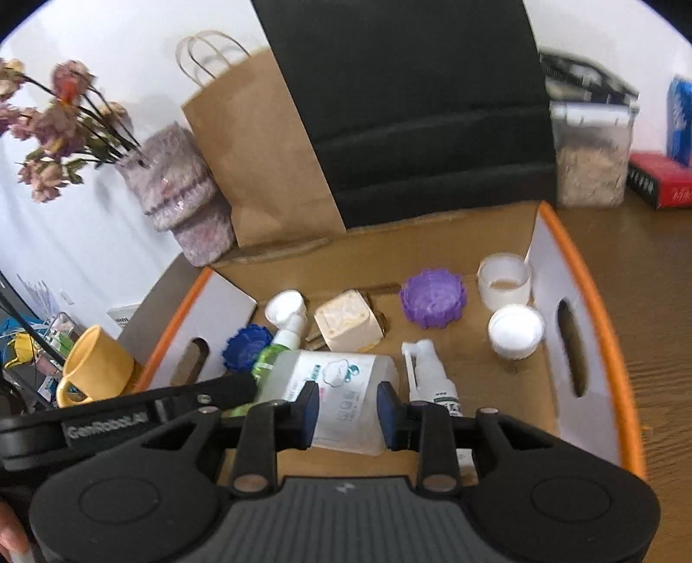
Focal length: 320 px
**Determine the distance from the grain jar at [591, 160] to the cream cube at [348, 327]. (in cm) Use a full sentence.**
As the crow flies, the grain jar at [591, 160] to the cream cube at [348, 327] is 31.3 centimetres.

**For the log: distance between the surface at [598, 324] and the white spray bottle at [430, 381]? (in cm) Use a full sentence.**
Taking depth into account, the surface at [598, 324] and the white spray bottle at [430, 381] are 10.8 centimetres apart.

**From where this photo was taken, how far away is the grain jar at [591, 160]? (in cm) Use a full sentence.**
The grain jar at [591, 160] appears at a camera distance of 24.1 centimetres.

**Tell me the distance between the camera and the yellow mug at [93, 373]. (in cm) Use a full sentence.**
The range from the camera to the yellow mug at [93, 373] is 32.4 centimetres.

